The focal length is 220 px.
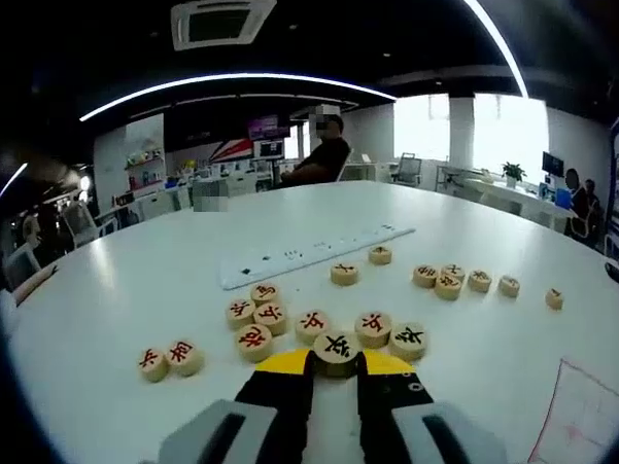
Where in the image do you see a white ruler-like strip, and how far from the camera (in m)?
(315,254), 0.267 m

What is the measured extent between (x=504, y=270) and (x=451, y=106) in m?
5.139

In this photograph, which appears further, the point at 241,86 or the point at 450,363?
the point at 241,86

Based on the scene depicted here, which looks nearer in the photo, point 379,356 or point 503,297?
point 379,356

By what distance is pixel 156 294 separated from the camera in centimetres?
19.7

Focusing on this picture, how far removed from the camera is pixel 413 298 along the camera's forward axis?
16.9 centimetres

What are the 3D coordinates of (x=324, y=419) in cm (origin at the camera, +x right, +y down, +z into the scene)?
(0.6, 9.5, 8.1)

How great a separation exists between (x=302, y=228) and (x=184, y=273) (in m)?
0.198

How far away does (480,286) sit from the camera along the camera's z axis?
0.161 metres

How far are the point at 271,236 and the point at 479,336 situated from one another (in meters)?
0.305

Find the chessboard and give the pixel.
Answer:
[584,408]

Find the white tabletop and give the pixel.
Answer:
(138,295)

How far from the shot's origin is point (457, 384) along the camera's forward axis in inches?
3.26

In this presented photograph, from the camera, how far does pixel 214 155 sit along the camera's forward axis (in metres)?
4.843

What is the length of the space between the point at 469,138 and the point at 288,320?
4965 millimetres

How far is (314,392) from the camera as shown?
0.098m

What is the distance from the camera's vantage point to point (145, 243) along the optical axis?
14.76 inches

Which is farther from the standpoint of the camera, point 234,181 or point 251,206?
point 234,181

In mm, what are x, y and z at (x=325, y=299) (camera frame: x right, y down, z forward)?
(14, 59, 182)

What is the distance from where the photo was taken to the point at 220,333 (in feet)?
0.479
